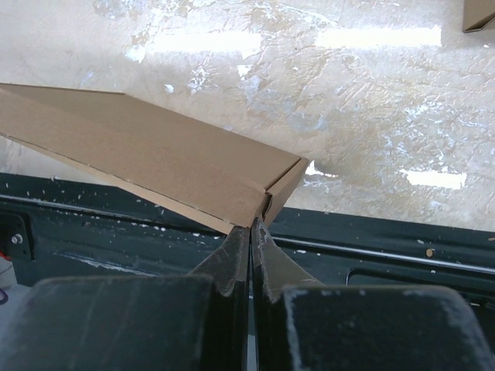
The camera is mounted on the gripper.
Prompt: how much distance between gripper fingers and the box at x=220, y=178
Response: 0.031 meters away.

